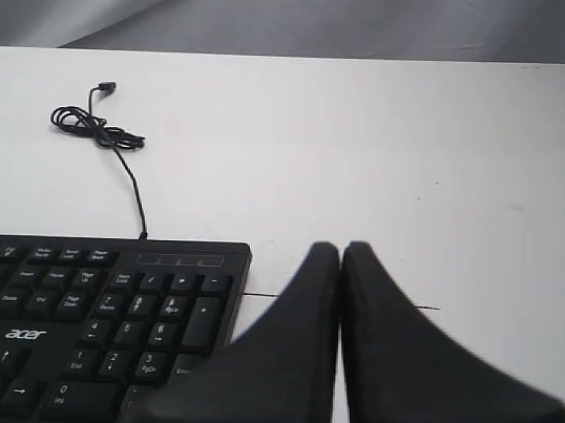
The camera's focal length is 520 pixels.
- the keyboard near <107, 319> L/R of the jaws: Left.
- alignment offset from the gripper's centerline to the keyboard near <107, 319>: Left by 130 millimeters, then down by 117 millimeters.
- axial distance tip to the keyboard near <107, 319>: 151 millimeters.
